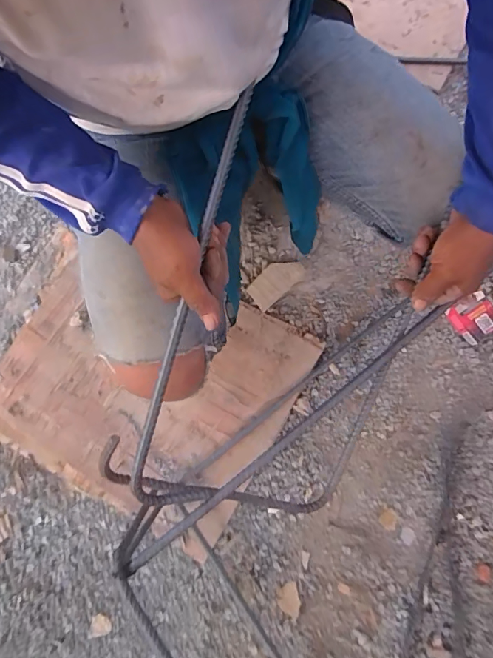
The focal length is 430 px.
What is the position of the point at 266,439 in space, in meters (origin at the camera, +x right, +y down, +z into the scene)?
(0.035, 0.176, 0.734)

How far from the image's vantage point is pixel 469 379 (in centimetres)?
74.4

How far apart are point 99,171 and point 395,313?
56.5cm

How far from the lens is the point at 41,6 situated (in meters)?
0.207

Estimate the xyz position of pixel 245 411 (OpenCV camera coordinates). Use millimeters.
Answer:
(0, 131, 728)

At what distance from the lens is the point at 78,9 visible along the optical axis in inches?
8.62

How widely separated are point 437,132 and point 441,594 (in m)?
0.695

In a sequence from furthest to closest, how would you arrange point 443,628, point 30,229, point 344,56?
point 30,229 → point 443,628 → point 344,56

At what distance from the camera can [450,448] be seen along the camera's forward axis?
73.5 centimetres

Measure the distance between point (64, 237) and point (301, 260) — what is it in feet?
1.457

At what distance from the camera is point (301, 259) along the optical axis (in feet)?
2.496

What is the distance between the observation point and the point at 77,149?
0.356 m

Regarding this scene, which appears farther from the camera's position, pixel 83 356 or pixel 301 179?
pixel 83 356

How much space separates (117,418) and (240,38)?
615mm

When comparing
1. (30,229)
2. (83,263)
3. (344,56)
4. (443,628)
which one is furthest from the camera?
(30,229)

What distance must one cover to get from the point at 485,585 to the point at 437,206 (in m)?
0.623

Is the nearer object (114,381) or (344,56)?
(344,56)

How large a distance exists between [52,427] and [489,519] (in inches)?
28.95

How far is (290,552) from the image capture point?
2.409ft

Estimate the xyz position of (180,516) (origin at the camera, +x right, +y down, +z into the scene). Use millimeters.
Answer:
(-103, 292, 729)

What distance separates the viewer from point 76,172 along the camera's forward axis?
1.145ft

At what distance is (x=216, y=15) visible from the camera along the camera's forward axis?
0.248 metres

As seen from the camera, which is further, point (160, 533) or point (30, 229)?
point (30, 229)
